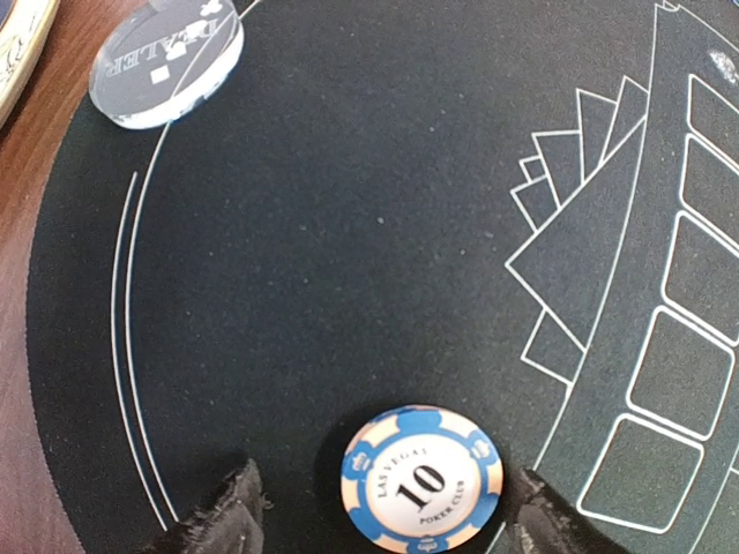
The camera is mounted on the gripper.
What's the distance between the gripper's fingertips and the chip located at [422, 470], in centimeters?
1.5 cm

